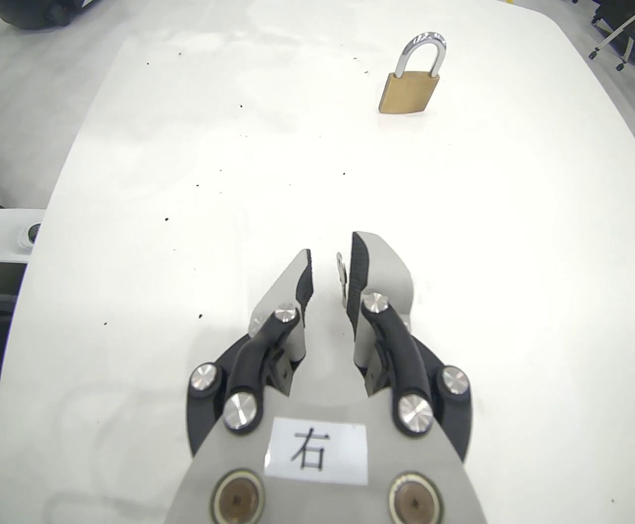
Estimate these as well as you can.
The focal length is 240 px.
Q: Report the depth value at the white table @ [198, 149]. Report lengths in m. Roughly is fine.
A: 0.19 meters, roughly.
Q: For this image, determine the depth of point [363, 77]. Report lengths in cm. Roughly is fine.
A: 23 centimeters.
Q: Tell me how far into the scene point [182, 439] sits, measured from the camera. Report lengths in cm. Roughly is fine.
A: 12 centimeters or so.
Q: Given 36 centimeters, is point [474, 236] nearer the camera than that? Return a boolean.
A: True
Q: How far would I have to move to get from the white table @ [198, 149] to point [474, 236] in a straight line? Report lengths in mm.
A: That's roughly 224 millimeters.
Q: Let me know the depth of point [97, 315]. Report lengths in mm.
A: 139 millimeters or so.
